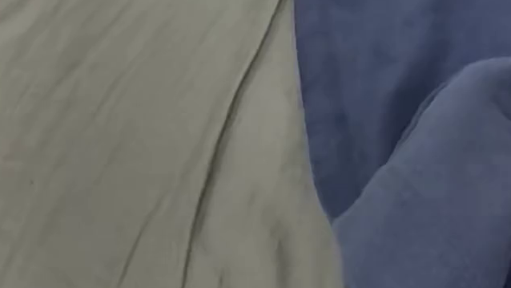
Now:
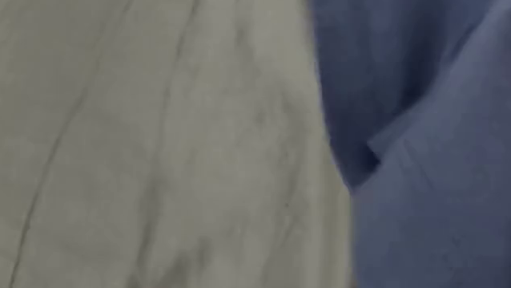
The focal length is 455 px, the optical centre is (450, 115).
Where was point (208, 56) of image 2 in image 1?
out of view
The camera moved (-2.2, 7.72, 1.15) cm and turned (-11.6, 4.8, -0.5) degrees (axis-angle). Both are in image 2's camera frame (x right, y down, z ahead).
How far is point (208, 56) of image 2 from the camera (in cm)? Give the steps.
In image 1: out of view, so can't triangulate
Depth ≈ 15.0 cm
